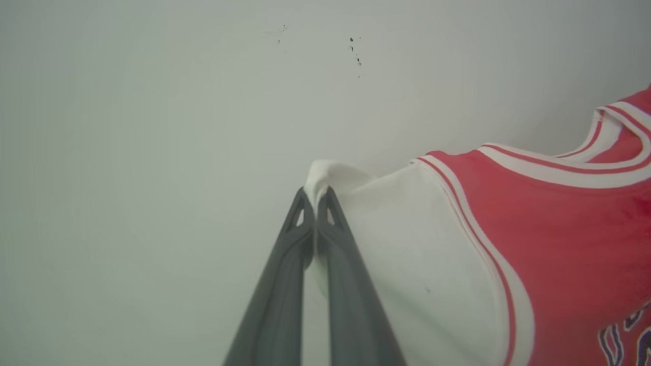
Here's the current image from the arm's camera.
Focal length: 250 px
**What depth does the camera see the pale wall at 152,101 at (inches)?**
12.7 in

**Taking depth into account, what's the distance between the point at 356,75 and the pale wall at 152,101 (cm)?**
28.2 cm

